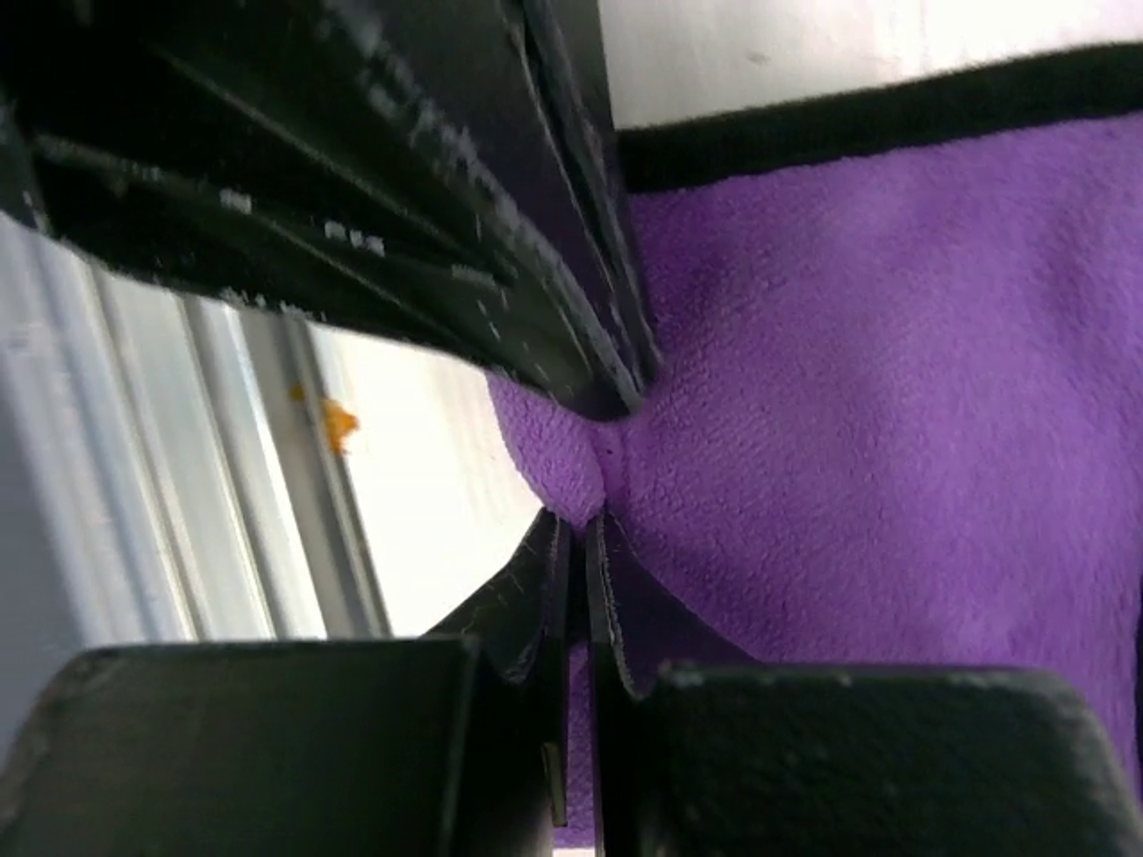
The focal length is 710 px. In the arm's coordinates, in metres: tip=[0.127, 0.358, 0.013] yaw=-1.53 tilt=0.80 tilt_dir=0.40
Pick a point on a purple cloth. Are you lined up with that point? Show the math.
Purple cloth: pixel (879, 463)
Going straight down, the gripper lands at: (579, 524)
Gap right in the image ≈ 0.059 m
Gap up in the image ≈ 0.017 m
Image right, in the arm's axes = (cos(yaw), sin(yaw)) = (cos(-1.53), sin(-1.53)) = (0.041, -0.999)
Image up, in the arm's axes = (-sin(yaw), cos(yaw)) = (0.999, 0.041)
Move = gap right × image right + gap up × image up = 0.059 × (0.041, -0.999) + 0.017 × (0.999, 0.041) = (0.019, -0.058) m
Goal = tip + move = (0.127, 0.358) + (0.019, -0.058) = (0.146, 0.300) m
Distance to move = √(0.019² + (-0.058)²) = 0.061 m
Lined up (within 0.02 m)? 0.061 ≥ 0.02, so no
